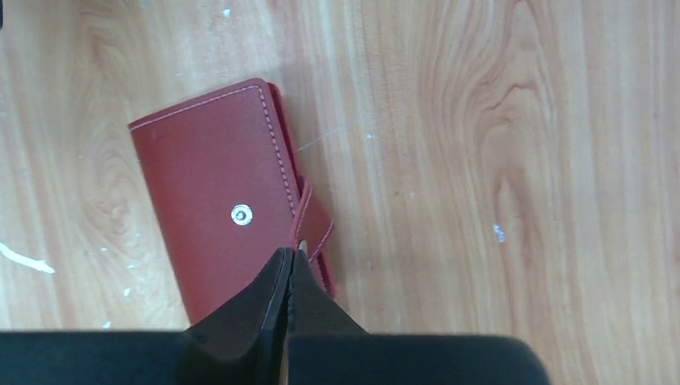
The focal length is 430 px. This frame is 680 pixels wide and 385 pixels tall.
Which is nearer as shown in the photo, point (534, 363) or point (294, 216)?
point (534, 363)

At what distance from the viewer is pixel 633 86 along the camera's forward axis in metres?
0.215

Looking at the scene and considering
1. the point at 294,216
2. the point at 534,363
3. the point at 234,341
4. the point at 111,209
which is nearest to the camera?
the point at 534,363

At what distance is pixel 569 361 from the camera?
229mm

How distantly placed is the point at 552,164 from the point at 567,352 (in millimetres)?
98

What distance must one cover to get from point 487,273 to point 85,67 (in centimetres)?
22.2

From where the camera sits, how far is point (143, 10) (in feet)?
0.654

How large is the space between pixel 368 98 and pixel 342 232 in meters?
0.066

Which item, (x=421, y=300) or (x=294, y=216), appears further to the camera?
(x=421, y=300)

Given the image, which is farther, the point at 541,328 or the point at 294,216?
the point at 541,328

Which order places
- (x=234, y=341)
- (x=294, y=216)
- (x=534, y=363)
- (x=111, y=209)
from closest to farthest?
(x=534, y=363) → (x=234, y=341) → (x=294, y=216) → (x=111, y=209)

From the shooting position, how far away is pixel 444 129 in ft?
0.698

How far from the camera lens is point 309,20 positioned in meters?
0.204

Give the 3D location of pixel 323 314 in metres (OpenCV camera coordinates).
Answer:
(-0.003, 0.025, 0.089)

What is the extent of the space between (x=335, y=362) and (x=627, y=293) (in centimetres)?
24.6

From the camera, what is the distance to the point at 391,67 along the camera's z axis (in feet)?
0.684

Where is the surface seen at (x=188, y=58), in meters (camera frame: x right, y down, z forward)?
(-0.073, -0.064, 0.203)

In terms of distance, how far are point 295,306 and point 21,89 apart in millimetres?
197

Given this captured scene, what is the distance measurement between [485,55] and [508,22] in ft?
0.059

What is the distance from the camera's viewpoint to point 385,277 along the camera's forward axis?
21.9 centimetres

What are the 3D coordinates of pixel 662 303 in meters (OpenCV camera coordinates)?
(0.162, 0.056, 0.228)

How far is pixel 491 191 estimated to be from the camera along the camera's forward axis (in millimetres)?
217

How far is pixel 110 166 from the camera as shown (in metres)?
0.206
